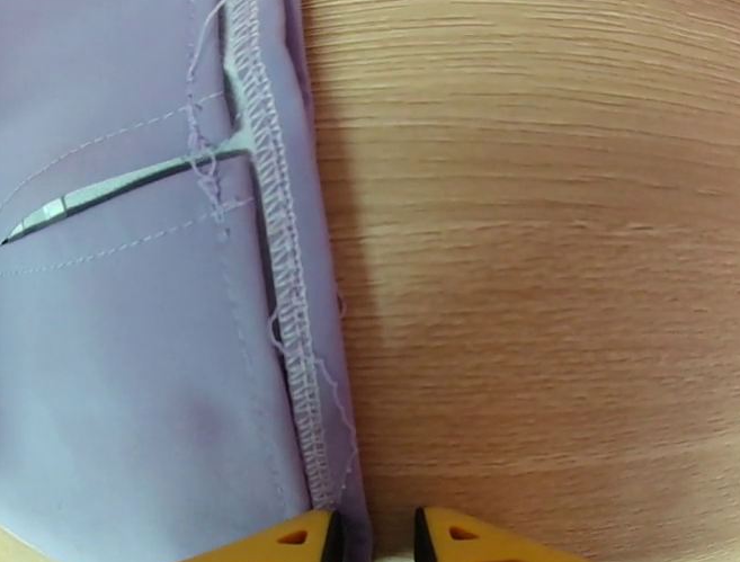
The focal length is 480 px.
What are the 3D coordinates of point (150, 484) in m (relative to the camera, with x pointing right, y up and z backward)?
(-0.057, -0.052, -0.103)

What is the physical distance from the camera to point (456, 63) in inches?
2.76

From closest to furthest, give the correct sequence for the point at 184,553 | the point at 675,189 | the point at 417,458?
the point at 675,189 < the point at 417,458 < the point at 184,553

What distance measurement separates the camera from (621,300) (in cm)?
7.1

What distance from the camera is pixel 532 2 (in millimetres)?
65

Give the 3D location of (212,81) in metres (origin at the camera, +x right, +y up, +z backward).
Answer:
(-0.029, 0.037, -0.079)

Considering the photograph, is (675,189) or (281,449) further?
(281,449)

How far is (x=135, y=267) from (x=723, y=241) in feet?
0.374

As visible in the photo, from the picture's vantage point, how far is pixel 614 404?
0.074 meters

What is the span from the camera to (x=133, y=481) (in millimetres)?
105

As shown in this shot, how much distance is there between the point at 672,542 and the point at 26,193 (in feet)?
0.588

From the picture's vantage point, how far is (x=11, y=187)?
0.324 ft

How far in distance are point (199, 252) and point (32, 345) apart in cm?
7.1

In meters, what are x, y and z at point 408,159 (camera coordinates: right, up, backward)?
(0.006, 0.020, -0.075)

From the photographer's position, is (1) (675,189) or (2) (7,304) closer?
(1) (675,189)

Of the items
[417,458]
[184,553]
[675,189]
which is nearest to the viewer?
[675,189]

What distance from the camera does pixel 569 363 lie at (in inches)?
2.95

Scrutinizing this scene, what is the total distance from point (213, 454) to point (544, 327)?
0.241 ft

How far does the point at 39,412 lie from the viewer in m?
0.112

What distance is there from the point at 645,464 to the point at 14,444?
0.187 meters

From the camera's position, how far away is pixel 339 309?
83mm

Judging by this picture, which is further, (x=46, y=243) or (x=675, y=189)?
(x=46, y=243)
